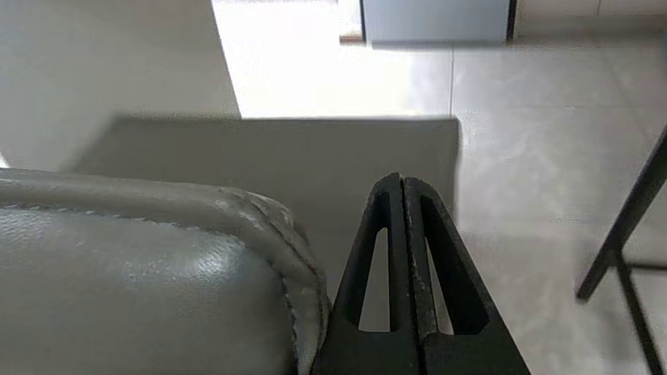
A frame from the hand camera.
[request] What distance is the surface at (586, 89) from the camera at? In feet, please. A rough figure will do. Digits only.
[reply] 5
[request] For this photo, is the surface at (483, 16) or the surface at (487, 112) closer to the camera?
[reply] surface at (487, 112)
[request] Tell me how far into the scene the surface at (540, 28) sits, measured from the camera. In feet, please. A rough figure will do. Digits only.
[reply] 7
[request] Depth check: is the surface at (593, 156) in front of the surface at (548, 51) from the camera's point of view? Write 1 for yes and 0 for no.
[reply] 1
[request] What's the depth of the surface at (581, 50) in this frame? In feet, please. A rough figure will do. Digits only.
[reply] 6
